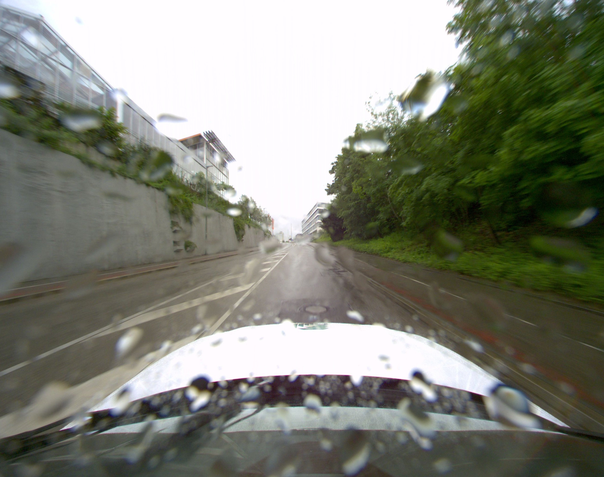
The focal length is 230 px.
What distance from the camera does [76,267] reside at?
9.48 meters

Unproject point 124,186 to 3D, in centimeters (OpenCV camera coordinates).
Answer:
(-1003, -277, 1244)

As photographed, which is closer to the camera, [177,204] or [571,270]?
[571,270]

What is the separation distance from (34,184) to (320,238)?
5535 cm

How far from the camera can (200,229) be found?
66.5ft

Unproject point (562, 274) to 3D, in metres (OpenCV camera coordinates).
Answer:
(5.20, 0.75, 4.58)

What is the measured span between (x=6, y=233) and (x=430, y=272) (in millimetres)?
14527

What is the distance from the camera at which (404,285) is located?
645cm

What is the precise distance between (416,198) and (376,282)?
4.15 m

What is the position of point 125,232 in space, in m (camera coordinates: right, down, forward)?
(-9.69, -0.27, 12.14)

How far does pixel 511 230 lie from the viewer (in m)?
9.39

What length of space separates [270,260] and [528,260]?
13.1 meters

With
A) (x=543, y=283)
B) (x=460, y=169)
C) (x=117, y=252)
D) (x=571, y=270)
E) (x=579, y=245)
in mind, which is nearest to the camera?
(x=571, y=270)

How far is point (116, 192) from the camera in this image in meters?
11.9

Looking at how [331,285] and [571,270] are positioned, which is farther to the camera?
[331,285]

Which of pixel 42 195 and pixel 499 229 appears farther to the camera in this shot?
pixel 499 229

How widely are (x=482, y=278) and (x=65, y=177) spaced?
15.9 meters

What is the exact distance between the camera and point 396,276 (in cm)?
791

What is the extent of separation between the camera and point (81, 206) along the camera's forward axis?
10008 millimetres

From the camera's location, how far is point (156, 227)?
14.6 meters

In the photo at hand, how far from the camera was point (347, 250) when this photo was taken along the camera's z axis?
78.0 feet

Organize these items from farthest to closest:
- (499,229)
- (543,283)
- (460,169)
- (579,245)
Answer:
(499,229) → (460,169) → (579,245) → (543,283)

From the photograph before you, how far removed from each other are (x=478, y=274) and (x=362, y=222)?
19048 millimetres
